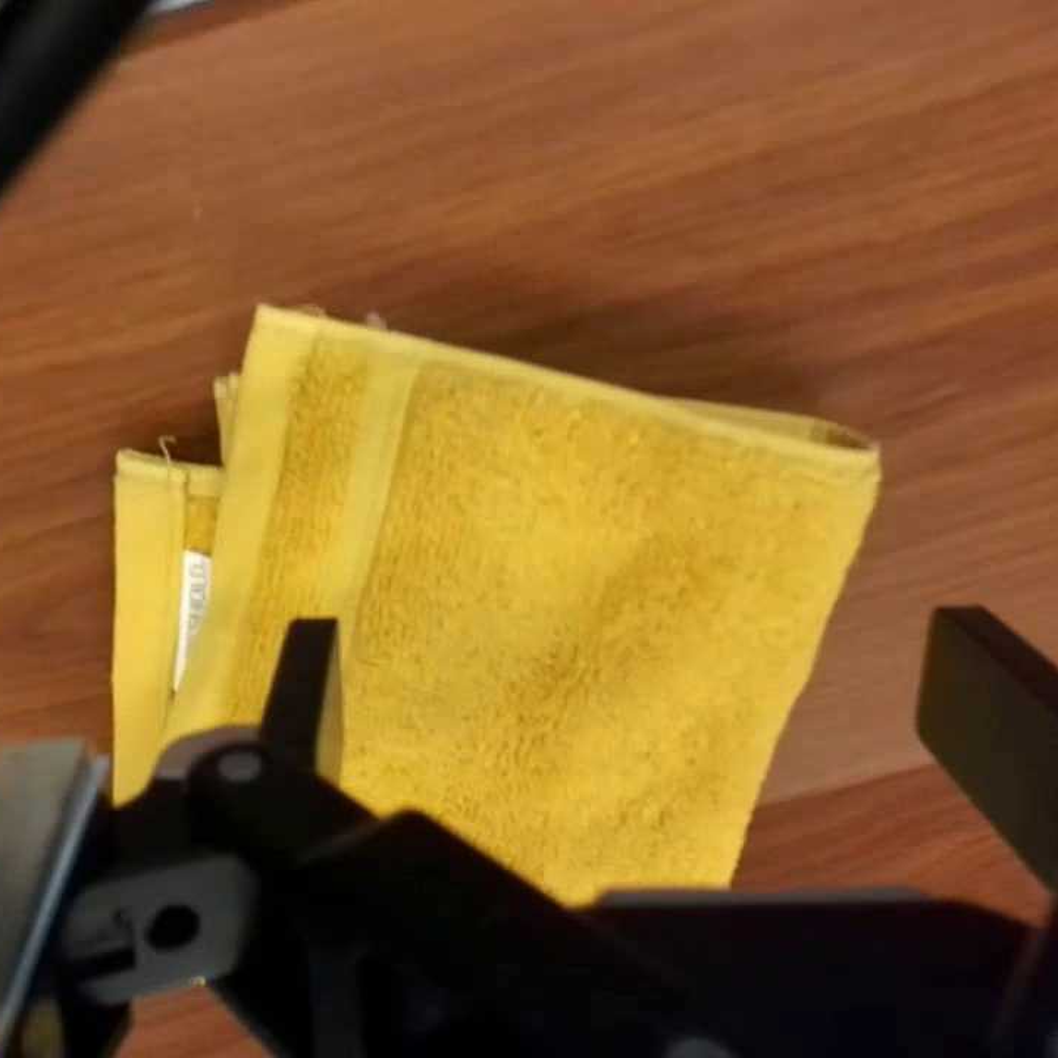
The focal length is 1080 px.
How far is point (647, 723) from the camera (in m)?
0.265
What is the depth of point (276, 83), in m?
0.237
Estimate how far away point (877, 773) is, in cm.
31.0
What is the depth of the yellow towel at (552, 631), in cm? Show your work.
True size ≈ 16.9 cm
Edge pixels: (116, 540), (802, 683)
Size in the image = √((802 − 116)² + (683 − 540)²) = 701 px
Depth = focal length × true size / size in the image = 1080 × 16.9 / 701 = 26.0 cm
